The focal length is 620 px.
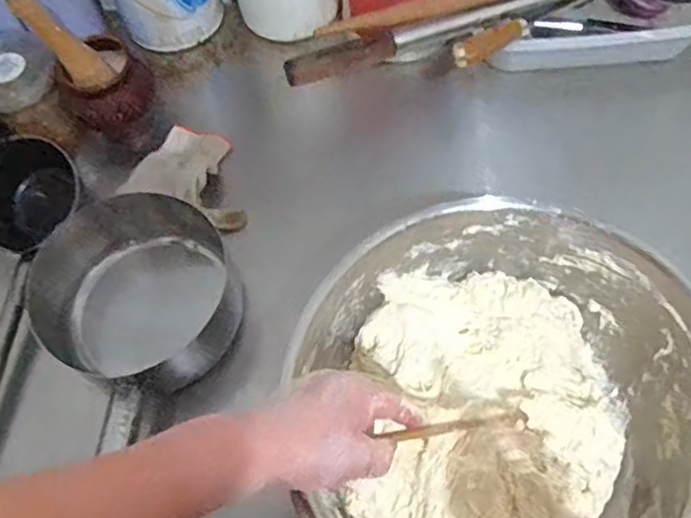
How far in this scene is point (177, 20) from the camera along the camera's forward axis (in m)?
0.756

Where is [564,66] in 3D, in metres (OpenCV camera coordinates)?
(0.250, -0.219, 0.708)

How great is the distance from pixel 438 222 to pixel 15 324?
1.384 ft

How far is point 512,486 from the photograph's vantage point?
46.8 centimetres

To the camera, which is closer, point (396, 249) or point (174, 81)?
point (396, 249)

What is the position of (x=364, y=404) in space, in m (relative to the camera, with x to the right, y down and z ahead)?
(0.012, 0.088, 0.372)

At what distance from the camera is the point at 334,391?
0.370 metres

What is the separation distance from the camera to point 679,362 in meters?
0.493

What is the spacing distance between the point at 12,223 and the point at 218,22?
36.3cm

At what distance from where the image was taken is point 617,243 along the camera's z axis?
497mm

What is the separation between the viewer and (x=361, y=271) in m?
0.517

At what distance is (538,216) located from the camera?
51.1 cm

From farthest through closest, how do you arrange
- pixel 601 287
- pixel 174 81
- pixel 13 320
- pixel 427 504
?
pixel 174 81 → pixel 13 320 → pixel 601 287 → pixel 427 504

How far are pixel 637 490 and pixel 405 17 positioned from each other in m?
0.492

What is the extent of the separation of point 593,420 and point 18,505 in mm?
395

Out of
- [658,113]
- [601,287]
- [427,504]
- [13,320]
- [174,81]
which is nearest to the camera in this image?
[427,504]

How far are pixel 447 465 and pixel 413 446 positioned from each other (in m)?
0.030

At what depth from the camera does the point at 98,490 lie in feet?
1.044

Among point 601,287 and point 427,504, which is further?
point 601,287

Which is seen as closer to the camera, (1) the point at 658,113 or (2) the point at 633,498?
(2) the point at 633,498

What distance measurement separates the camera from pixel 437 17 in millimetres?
656

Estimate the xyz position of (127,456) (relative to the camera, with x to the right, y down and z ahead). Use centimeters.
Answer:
(-11.5, 10.5, 33.0)

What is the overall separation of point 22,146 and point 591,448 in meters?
0.621
